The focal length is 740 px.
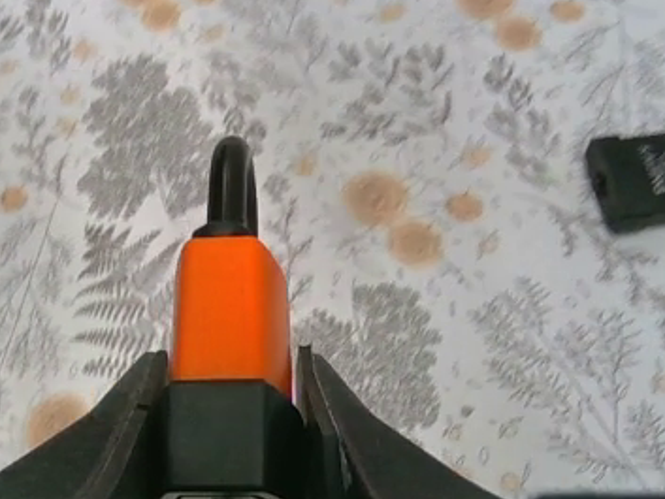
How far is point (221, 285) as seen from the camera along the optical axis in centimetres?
11.4

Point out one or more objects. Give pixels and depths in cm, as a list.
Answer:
- orange padlock (232, 300): 11.3 cm

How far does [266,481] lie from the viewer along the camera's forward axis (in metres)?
0.102

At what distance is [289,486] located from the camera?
10.9 centimetres

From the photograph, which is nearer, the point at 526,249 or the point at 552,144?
the point at 526,249

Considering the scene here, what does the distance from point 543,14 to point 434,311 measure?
23.8 centimetres

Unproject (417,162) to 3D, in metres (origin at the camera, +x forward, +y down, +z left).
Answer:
(0.482, -0.055, -0.052)

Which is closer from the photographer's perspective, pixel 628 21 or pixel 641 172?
pixel 641 172

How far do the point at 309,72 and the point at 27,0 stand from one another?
261mm

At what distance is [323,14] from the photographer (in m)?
0.554

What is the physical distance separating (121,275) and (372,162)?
176 millimetres

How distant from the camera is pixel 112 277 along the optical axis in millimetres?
460

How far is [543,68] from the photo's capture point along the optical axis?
0.510 metres

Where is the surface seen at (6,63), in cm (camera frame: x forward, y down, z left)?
(56.4, -14.9, 25.8)

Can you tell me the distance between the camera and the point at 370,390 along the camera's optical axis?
0.412 meters

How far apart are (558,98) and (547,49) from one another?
0.139ft

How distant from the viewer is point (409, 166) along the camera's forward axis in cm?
48.2

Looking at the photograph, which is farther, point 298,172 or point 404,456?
point 298,172
